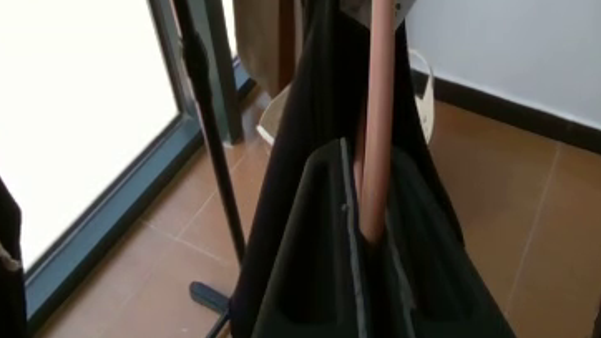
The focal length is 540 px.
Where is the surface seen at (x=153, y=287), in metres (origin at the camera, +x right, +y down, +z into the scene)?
(-0.359, 0.290, 1.332)

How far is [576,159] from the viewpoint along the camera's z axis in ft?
4.85

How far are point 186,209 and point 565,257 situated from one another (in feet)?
3.25

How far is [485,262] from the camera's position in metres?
1.31

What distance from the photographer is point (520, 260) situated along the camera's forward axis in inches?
51.45

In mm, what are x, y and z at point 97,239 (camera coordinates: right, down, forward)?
(-518, 179, 1390)

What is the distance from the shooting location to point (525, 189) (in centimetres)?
143.2

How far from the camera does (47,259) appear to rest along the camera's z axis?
1.37 meters

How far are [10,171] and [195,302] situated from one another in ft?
1.69

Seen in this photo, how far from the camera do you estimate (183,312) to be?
1280mm

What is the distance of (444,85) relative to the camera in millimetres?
1552

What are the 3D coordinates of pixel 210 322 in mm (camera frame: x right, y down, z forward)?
(-209, 357, 1258)

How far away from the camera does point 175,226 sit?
144.8cm

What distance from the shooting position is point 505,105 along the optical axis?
1499 mm

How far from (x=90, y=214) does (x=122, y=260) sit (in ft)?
0.53

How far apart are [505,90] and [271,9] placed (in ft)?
2.23

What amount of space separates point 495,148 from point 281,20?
27.56 inches
